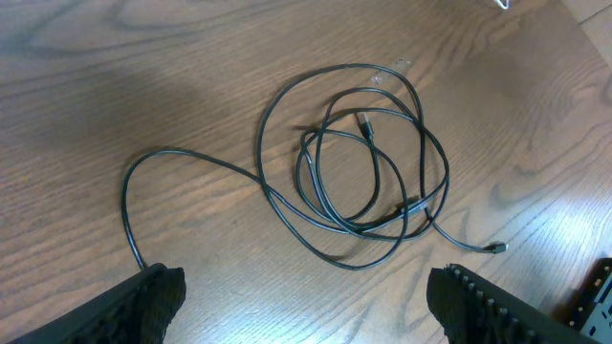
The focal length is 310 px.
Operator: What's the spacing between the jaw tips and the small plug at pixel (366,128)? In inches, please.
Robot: approx. 12.9 in
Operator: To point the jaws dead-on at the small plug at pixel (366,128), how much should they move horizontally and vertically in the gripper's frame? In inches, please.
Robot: right 3.0 in, then down 2.1 in
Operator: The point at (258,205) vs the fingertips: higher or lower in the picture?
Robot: higher
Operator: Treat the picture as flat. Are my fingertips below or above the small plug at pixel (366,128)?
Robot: below
